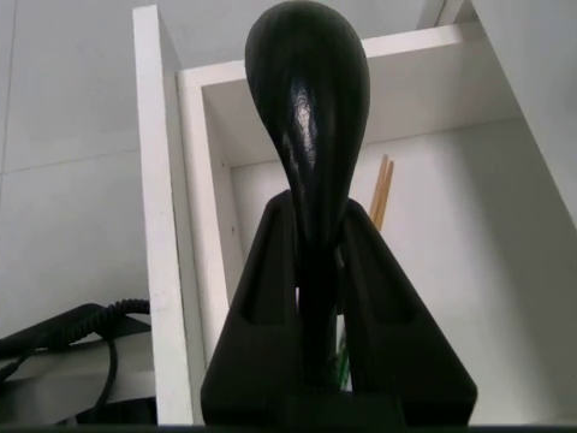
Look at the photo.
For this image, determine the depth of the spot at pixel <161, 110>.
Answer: roughly 22.6 cm
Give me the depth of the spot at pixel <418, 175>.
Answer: roughly 37.4 cm
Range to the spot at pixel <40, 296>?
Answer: roughly 61.7 cm
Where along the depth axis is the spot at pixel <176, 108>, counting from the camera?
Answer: roughly 25.3 cm
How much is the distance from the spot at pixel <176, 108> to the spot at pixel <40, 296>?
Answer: roughly 52.2 cm
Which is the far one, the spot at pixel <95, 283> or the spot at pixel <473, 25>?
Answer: the spot at pixel <95, 283>
